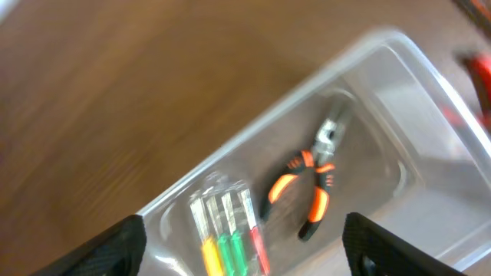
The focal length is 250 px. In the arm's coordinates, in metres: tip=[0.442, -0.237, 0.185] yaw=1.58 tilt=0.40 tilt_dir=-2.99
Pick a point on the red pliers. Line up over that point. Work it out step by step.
Red pliers: pixel (312, 158)
Going straight down, the gripper lands at: (255, 157)
Offset right in the image ~ 0.065 m
Offset up in the image ~ 0.000 m
Image right, in the arm's axes = (cos(yaw), sin(yaw)) = (cos(1.58), sin(1.58)) = (-0.009, 1.000)
Image up, in the arm's axes = (-sin(yaw), cos(yaw)) = (-1.000, -0.009)
Move = offset right * image right + offset up * image up = 0.065 * (-0.009, 1.000) + 0.000 * (-1.000, -0.009) = (-0.001, 0.065) m
Goal = tip + move = (0.442, -0.237) + (-0.001, 0.065) = (0.441, -0.172) m
Distance to move = sqrt((-0.001)**2 + 0.065**2) = 0.065 m
Lined up before the move (within 0.02 m)? 0.065 >= 0.02, so no
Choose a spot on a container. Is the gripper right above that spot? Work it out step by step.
Container: pixel (411, 160)
Going straight down, the gripper lands at: (255, 157)
Offset right in the image ~ 0.180 m
Offset up in the image ~ -0.001 m
Image right, in the arm's axes = (cos(yaw), sin(yaw)) = (cos(1.58), sin(1.58)) = (-0.009, 1.000)
Image up, in the arm's axes = (-sin(yaw), cos(yaw)) = (-1.000, -0.009)
Move = offset right * image right + offset up * image up = 0.180 * (-0.009, 1.000) + (-0.001) * (-1.000, -0.009) = (-0.001, 0.180) m
Goal = tip + move = (0.442, -0.237) + (-0.001, 0.180) = (0.441, -0.057) m
Distance to move = sqrt((-0.001)**2 + 0.180**2) = 0.180 m
Lined up (within 0.02 m)? 0.180 >= 0.02, so no
